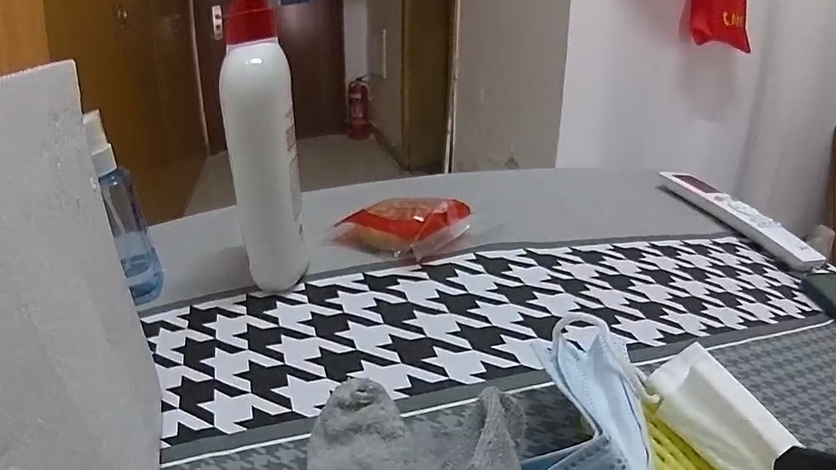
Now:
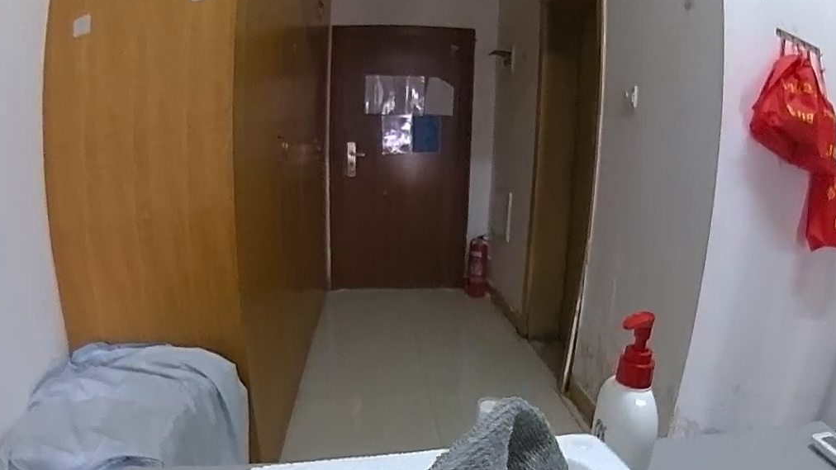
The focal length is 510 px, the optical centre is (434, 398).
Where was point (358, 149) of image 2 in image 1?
[223, 12]
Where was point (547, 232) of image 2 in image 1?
[421, 61]
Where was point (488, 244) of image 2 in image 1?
[367, 84]
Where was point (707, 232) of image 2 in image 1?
[567, 22]
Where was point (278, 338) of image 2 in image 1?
hidden
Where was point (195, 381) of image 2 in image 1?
hidden
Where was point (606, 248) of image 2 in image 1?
[472, 61]
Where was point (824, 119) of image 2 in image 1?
out of view
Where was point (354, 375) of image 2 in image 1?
hidden
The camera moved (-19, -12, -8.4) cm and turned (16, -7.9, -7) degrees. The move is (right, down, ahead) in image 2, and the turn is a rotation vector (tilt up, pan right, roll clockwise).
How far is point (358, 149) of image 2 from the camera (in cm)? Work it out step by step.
Same point in image 1: (223, 12)
Lens distortion: too large to triangulate
Depth by eye ≈ 334.1 cm
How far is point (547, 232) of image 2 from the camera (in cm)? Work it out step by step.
Same point in image 1: (421, 61)
Lens distortion: too large to triangulate
Depth by eye ≈ 265.0 cm
